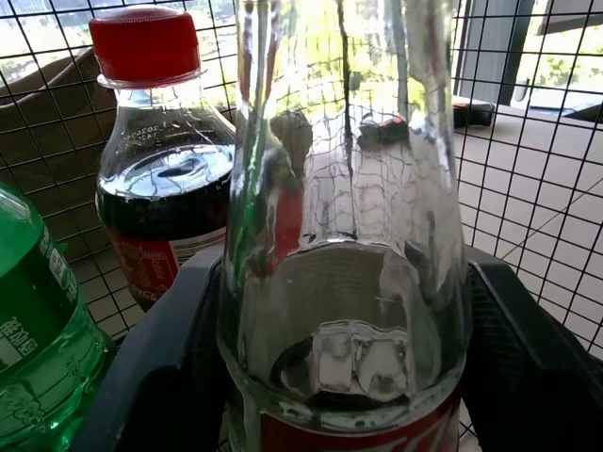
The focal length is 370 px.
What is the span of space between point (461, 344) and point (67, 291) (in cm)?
12.0

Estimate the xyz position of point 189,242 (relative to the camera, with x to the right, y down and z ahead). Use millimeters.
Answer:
(-37, 5, 123)

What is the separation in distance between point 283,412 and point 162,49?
0.102 metres

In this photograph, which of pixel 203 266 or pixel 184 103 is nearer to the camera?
pixel 203 266

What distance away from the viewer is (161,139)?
126 mm

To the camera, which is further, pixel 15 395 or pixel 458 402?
pixel 15 395

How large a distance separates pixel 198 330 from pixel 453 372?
0.045 metres

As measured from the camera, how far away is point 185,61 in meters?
0.114

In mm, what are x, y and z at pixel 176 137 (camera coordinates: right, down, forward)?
(-42, -30, 127)

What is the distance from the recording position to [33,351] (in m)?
0.104

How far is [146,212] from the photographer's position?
0.393 feet

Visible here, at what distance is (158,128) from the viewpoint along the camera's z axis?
4.92 inches

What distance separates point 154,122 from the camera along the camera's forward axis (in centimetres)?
12.4

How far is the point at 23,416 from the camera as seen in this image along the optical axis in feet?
0.351

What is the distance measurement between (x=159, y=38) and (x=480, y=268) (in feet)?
0.343

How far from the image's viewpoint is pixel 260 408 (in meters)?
0.063

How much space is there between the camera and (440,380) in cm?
6.3

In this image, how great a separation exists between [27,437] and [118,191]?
80 millimetres

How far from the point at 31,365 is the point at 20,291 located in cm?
2.2

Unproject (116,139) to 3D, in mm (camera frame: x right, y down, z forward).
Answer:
(-65, -30, 130)
